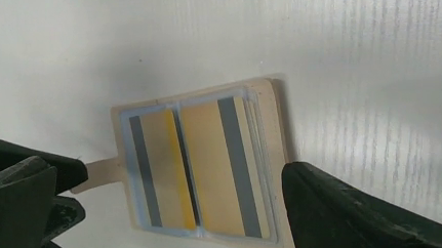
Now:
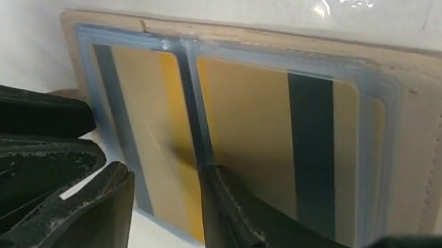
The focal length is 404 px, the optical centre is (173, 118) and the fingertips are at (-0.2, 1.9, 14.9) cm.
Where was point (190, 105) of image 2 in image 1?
[179, 136]
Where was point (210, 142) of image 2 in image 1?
[189, 159]
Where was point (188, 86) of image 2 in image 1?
[178, 126]
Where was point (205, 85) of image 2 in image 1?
[185, 122]
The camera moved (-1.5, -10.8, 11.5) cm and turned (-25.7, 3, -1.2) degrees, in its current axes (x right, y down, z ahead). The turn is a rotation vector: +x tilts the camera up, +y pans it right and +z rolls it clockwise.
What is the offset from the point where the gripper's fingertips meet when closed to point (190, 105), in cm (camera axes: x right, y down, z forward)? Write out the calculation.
Same point in image 1: (179, 136)
Lens distortion: small
Without the rotation = (179, 136) rotated by (25.7, -3, 1.2) degrees = (159, -55)
Shift in y = -55 − 105 = -160 px
Pixels from centre = -55 − 118 = -173 px
Depth = (focal length × move down − pixels from centre × move ahead) / shift = (404 × (-10.8) − (-173) × 11.5) / (-160) = (-4363.2 − (-1989.5)) / (-160) = -2373.7 / (-160) = 14.8 cm
Right of the camera = (x − centre x) × depth / focal length = (190 − 173) × 14.8 / 404 = 0.6 cm
Down from the camera = (y − centre y) × depth / focal length = (105 − 118) × 14.8 / 404 = -0.5 cm
Offset = (right, down, depth) − fingertips = (0.6, -0.5, 14.8) − (-0.2, 1.9, 14.9) = (0.8, -2.4, -0.1) cm
Between the fingers? no
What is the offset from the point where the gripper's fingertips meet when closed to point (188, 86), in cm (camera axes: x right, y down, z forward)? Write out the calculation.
Same point in image 1: (178, 126)
Lens distortion: small
Without the rotation = (178, 126) rotated by (25.7, -3, 1.2) degrees = (158, -67)
Shift in y = -67 − 86 = -153 px
Pixels from centre = -67 − 118 = -185 px
Depth = (focal length × move down − pixels from centre × move ahead) / shift = (404 × (-10.8) − (-185) × 11.5) / (-153) = (-4363.2 − (-2127.5)) / (-153) = -2235.7 / (-153) = 14.6 cm
Right of the camera = (x − centre x) × depth / focal length = (188 − 173) × 14.6 / 404 = 0.5 cm
Down from the camera = (y − centre y) × depth / focal length = (86 − 118) × 14.6 / 404 = -1.2 cm
Offset = (right, down, depth) − fingertips = (0.5, -1.2, 14.6) − (-0.2, 1.9, 14.9) = (0.7, -3.1, -0.3) cm
Between the fingers? no
